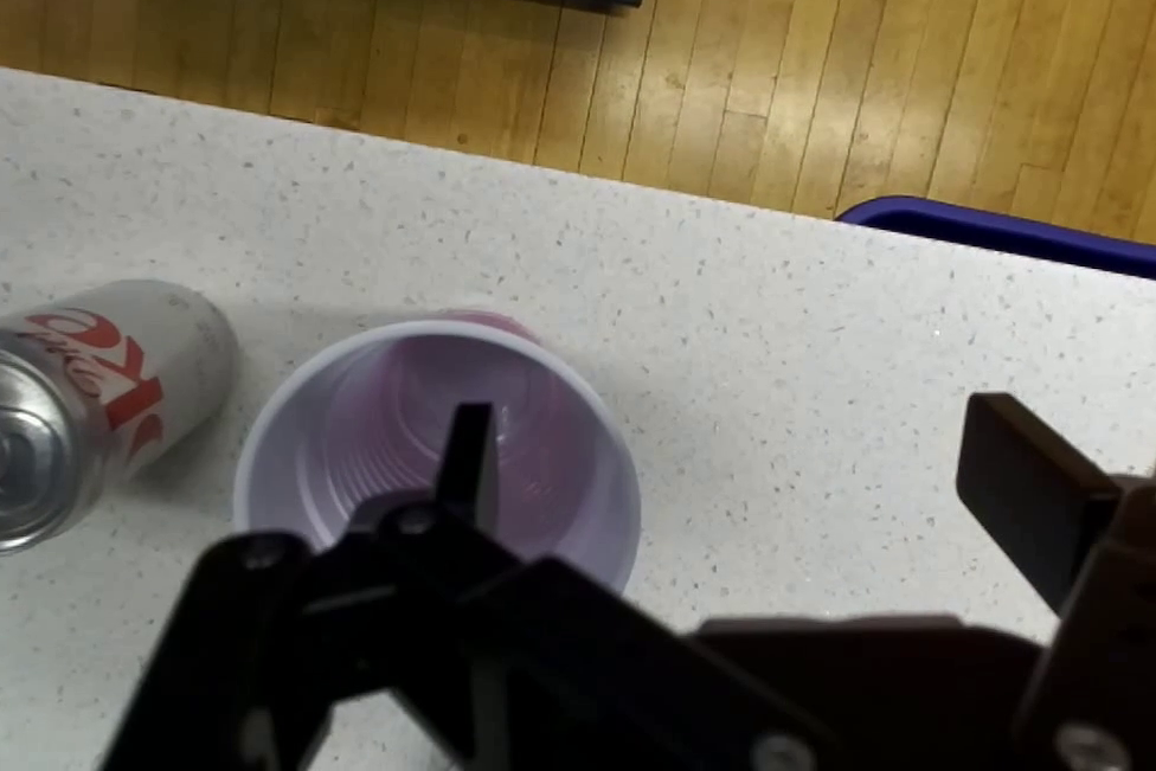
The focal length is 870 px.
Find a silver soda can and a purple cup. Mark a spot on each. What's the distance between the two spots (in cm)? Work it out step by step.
Silver soda can: pixel (30, 408), depth ≈ 20.9 cm
Purple cup: pixel (351, 425), depth ≈ 26.6 cm
Gap across the image ≈ 6.4 cm
Depth gap = 26.6 − 20.9 = 5.7 cm
Total distance = √(gap across the image² + depth gap²) = √(6.4² + 5.7²) = 8.6 cm
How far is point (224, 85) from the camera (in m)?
1.133
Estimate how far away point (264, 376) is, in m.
0.319
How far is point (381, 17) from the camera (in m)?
1.122
